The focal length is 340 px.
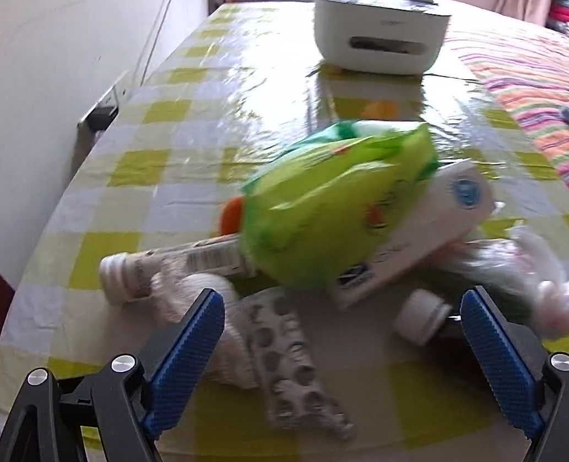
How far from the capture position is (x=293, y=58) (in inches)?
19.76

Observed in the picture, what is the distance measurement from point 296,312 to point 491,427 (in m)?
0.14

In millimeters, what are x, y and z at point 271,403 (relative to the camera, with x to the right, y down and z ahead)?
(-9, 89, 160)

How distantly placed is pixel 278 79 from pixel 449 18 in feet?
0.87

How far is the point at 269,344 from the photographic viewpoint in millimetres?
183

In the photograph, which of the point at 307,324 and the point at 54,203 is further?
the point at 54,203

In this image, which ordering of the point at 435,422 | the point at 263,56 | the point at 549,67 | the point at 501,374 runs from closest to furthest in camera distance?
1. the point at 501,374
2. the point at 435,422
3. the point at 263,56
4. the point at 549,67

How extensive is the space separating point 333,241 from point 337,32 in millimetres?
361

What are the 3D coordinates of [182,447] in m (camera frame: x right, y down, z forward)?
(-0.061, 0.119, 0.155)

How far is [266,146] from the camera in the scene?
13.12 inches

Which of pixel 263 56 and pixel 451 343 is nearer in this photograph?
pixel 451 343

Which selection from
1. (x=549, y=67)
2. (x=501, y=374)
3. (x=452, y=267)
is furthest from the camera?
(x=549, y=67)

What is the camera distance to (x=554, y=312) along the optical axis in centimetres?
14.4

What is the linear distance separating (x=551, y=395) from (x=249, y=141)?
0.33 meters

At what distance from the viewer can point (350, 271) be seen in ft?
0.62

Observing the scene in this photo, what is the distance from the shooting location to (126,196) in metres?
0.28

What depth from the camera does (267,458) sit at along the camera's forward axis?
0.15 meters

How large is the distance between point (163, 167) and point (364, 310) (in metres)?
0.23

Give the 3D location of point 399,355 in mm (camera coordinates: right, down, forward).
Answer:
(67, 77, 189)

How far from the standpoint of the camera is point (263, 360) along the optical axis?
0.586 feet

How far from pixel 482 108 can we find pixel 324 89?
235mm

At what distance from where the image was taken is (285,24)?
0.65 metres

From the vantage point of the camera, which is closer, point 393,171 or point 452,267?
point 393,171
